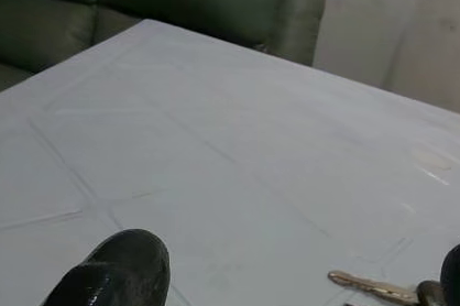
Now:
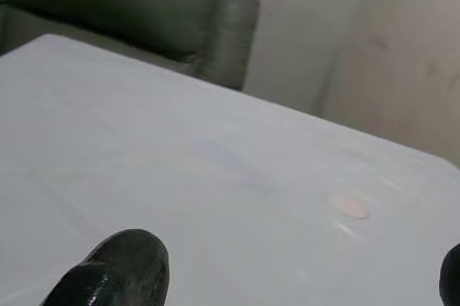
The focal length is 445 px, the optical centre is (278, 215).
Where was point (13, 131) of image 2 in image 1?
[143, 86]
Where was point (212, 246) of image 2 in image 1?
[319, 174]
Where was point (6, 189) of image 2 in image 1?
[150, 123]
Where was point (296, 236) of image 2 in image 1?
[388, 175]
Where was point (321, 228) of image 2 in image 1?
[409, 172]
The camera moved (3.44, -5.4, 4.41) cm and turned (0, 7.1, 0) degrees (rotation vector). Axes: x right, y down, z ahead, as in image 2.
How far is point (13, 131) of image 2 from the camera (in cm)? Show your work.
In image 1: (143, 86)
Lens distortion: small
Corrected for the turn = (143, 86) rotated by (0, -7.1, 0) degrees = (80, 80)
Shift in x = 80 − 13 = 67 px
Pixels from centre = 80 − 278 = -198 px
Depth = (focal length × move right − pixels from centre × move ahead) ÷ shift = (445 × 3.44 − (-198) × 4.41) ÷ 67 = (1530.8 − (-873.18)) ÷ 67 = 2403.98 ÷ 67 = 35.9 cm
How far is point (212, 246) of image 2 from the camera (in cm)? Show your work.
In image 1: (319, 174)
Lens distortion: small
Corrected for the turn = (319, 174) rotated by (0, -7.1, 0) degrees = (264, 174)
Shift in y = 174 − 246 = -72 px
Pixels from centre = 174 − 215 = -41 px
Depth = (focal length × move down − pixels from centre × move ahead) ÷ shift = (445 × (-5.4) − (-41) × 4.41) ÷ (-72) = (-2403 − (-180.81)) ÷ (-72) = -2222.19 ÷ (-72) = 30.9 cm
